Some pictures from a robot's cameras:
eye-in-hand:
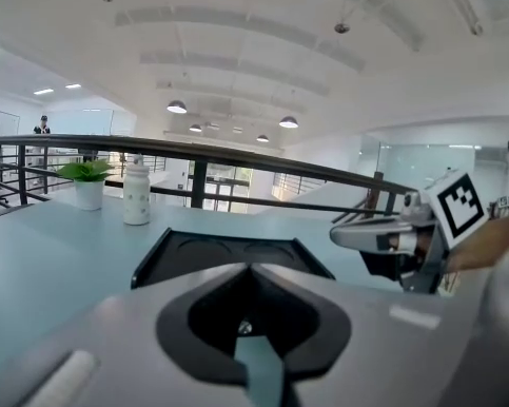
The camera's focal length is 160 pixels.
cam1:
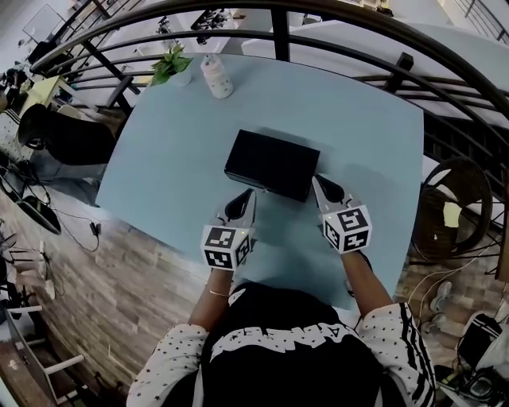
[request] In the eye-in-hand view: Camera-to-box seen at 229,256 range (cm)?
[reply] 23.9 cm
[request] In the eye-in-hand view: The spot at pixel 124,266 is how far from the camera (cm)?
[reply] 23.4 cm
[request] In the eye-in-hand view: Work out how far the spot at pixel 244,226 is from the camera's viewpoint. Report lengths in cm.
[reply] 55.7 cm
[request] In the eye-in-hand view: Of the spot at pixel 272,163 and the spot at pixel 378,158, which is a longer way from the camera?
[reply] The spot at pixel 378,158
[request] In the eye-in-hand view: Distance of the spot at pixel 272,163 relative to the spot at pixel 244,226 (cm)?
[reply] 35.8 cm
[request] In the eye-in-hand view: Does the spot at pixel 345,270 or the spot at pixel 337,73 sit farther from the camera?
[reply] The spot at pixel 337,73
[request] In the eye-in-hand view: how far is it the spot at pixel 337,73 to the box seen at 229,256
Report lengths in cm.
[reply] 481.3 cm
